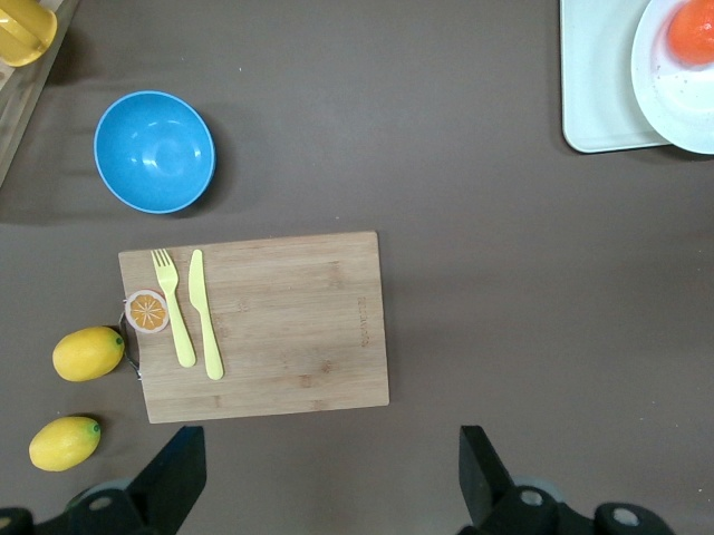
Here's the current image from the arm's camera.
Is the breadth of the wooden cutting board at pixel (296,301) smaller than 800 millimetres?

yep

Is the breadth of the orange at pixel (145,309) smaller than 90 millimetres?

yep

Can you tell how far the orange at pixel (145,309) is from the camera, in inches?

21.9 inches

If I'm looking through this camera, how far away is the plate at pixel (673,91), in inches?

21.2 inches

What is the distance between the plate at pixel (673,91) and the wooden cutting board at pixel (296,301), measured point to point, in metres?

0.544 metres

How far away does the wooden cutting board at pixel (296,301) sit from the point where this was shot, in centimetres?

56.1 centimetres

